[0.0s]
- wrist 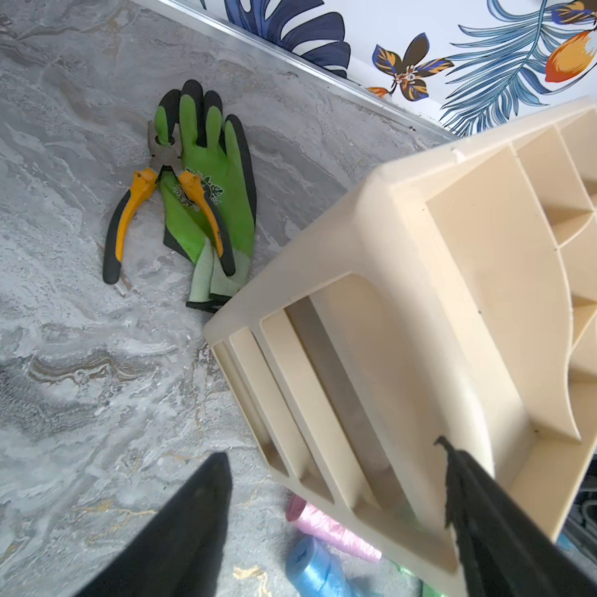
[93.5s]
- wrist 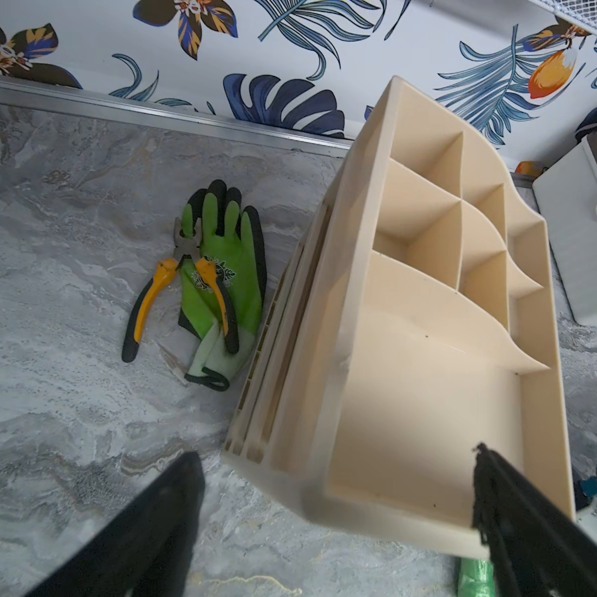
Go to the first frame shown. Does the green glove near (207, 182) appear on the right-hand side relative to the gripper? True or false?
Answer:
False.
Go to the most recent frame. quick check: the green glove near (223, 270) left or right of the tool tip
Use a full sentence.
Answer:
In the photo, the green glove near (223, 270) is found to the left of the gripper.
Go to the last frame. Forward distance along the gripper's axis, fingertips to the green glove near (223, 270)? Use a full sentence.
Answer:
Only counting the approach direction, the green glove near (223, 270) is forward of the fingertip plane by 29.6 cm.
